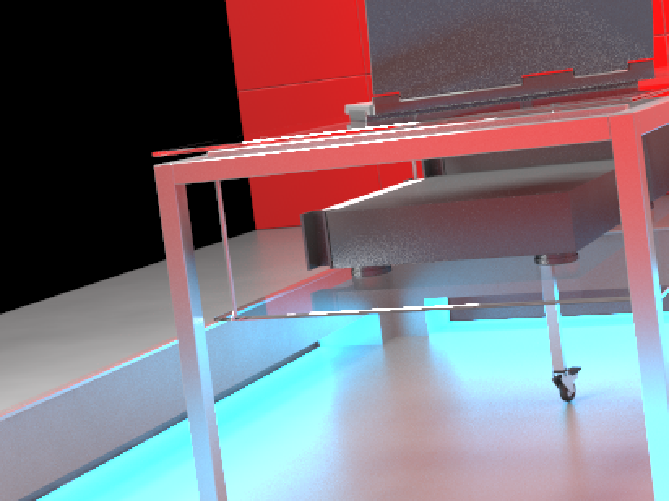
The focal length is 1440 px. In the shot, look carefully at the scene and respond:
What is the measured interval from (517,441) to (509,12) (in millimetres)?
1358

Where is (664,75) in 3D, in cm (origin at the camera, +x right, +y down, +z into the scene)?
(47, -25, 208)

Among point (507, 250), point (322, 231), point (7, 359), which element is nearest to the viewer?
point (507, 250)

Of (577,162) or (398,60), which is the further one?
(577,162)

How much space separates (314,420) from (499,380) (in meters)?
0.47

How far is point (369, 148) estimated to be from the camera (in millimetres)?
1547

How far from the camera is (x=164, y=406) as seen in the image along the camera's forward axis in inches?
116

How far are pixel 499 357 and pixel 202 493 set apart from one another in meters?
2.06

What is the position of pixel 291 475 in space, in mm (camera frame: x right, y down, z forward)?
(-85, 434, 2811)

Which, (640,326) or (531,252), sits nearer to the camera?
(640,326)

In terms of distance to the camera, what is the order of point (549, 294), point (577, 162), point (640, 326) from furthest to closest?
point (577, 162)
point (549, 294)
point (640, 326)

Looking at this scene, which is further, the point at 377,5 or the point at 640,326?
the point at 377,5

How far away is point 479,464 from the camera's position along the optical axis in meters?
2.74

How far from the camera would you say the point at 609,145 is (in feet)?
7.42

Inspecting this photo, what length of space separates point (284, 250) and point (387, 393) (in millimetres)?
1066

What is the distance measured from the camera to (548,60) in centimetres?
171

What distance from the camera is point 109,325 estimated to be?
3336 millimetres

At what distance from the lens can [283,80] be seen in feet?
16.5

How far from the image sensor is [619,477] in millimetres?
2560

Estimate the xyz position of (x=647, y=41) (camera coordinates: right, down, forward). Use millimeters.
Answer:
(368, -248, 1721)

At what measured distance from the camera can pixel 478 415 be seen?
122 inches

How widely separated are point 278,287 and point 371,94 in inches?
57.5

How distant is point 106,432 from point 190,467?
0.27 metres
